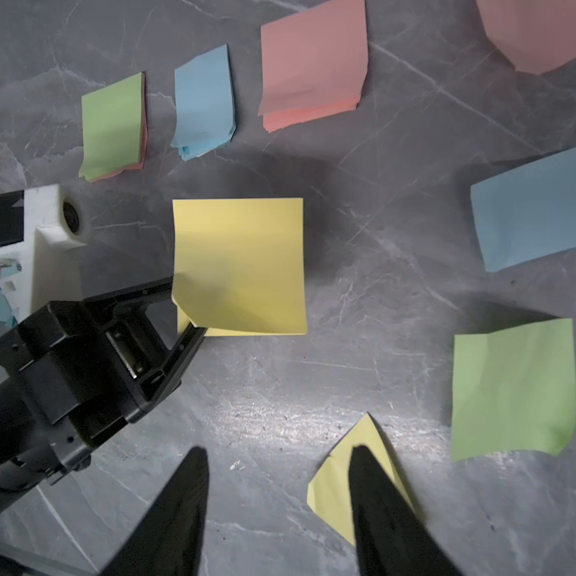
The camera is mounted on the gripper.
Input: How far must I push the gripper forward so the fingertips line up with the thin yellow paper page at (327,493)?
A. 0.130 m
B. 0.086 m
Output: B.
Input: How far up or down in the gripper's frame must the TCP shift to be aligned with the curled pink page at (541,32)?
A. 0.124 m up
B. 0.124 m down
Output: A.
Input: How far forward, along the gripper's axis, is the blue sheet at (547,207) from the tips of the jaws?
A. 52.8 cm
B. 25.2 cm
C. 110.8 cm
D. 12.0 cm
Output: D.
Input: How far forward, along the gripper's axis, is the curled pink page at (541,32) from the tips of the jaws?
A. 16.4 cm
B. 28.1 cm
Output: A.
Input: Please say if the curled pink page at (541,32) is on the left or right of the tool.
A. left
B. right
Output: B.
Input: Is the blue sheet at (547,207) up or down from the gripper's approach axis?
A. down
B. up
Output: B.
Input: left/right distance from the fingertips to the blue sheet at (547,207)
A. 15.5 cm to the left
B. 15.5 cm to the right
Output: B.
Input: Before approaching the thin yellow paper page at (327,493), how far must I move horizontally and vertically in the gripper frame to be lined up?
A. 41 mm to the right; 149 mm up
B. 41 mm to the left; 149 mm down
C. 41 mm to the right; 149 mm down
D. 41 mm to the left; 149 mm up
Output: C.
